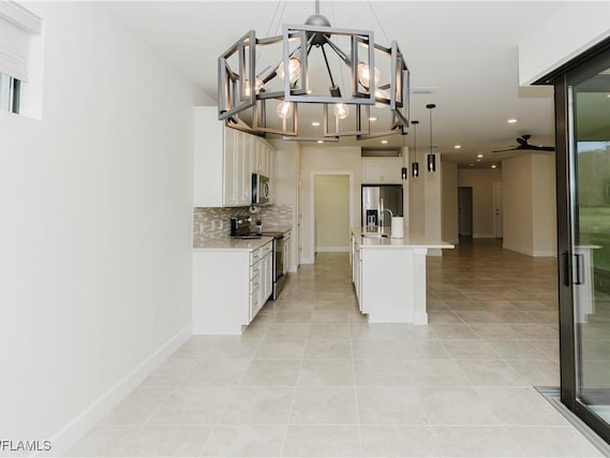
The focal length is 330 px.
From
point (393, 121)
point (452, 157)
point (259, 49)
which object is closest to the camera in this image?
point (393, 121)

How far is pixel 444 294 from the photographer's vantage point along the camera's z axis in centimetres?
482

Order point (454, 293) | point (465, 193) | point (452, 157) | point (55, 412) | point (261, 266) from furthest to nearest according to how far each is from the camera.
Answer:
point (465, 193) → point (452, 157) → point (454, 293) → point (261, 266) → point (55, 412)

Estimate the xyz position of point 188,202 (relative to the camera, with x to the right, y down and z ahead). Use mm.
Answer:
(-1142, -263, 3309)

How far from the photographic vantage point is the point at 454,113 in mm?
4700

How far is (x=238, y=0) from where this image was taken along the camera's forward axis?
6.83ft

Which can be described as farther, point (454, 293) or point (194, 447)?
point (454, 293)

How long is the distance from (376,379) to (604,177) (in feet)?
6.31

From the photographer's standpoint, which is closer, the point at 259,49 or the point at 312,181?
the point at 259,49

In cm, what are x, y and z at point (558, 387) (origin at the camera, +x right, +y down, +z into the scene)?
(175, 110, 221)

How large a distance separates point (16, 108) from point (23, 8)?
0.46 m

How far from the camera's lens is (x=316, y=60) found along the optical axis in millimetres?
2885

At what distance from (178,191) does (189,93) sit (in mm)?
1024

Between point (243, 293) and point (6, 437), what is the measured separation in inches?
79.3

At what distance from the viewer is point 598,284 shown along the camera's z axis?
188 cm

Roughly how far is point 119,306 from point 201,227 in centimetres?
150

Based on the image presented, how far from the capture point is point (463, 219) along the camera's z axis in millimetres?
12829

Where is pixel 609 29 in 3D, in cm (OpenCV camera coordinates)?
(151, -99, 158)

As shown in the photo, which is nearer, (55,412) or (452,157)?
(55,412)

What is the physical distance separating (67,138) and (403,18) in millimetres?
2202

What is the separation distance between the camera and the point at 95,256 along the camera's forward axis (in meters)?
2.05

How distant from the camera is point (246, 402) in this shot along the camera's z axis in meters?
2.15

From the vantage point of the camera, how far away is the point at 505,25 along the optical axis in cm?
228
